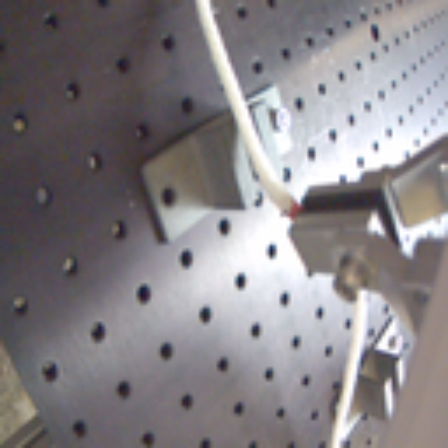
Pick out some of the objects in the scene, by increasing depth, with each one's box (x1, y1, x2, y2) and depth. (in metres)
grey metal bracket: [144, 88, 290, 242]; 0.175 m
grey metal bracket: [350, 318, 406, 430]; 0.271 m

